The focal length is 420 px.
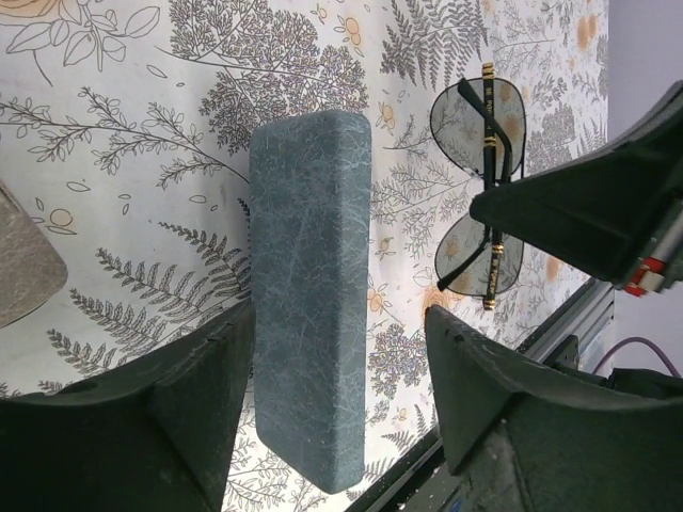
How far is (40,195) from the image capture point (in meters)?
0.161

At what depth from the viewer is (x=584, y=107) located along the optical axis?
0.562 m

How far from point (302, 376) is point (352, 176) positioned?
0.088 m

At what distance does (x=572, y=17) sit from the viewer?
50.8cm

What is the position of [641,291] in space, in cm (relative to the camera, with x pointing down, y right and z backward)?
(1.5, 14.5, -19.9)

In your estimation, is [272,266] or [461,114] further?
[461,114]

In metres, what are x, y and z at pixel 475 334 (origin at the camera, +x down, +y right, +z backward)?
(0.020, 0.036, -0.112)

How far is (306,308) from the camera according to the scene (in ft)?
0.574

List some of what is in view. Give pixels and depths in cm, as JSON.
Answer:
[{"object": "sunglasses", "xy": [489, 157], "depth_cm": 24.3}]

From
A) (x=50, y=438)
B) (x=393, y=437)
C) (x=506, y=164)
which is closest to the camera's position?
(x=50, y=438)

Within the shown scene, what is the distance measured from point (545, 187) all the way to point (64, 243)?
0.230 meters

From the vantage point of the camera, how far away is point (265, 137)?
188mm

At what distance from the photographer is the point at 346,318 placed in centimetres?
16.4

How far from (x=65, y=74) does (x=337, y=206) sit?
120 mm

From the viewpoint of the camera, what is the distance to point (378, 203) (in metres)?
0.295

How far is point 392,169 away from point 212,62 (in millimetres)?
143

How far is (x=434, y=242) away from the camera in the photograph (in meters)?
0.347

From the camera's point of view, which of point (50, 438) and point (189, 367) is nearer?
point (50, 438)
